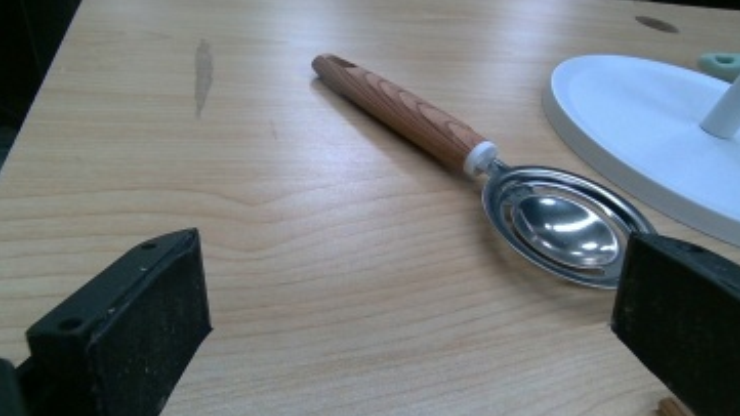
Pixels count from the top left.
Compared to the wooden-handled metal egg separator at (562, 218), is the wooden handle more to the left or to the right in this photo? Left.
Suppose the fingers open to 0.3 in. Is the wooden handle narrow enough to slip between them? Write 1 for yes and 0 for no. 0
In the displayed image, does the wooden-handled metal egg separator lie down or up relative to the wooden handle? Down.
